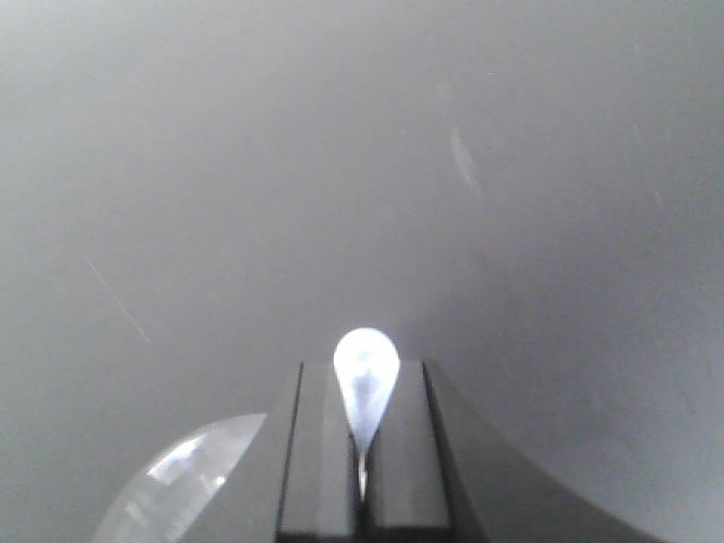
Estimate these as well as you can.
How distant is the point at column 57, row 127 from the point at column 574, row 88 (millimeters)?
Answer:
307 mm.
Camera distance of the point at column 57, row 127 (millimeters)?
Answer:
351 mm.
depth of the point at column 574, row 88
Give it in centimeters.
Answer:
29.5 cm.
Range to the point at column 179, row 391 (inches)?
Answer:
10.3 in.
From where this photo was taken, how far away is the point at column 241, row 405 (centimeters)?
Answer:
26.9 cm.
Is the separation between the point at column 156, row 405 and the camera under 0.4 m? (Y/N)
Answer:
Y.
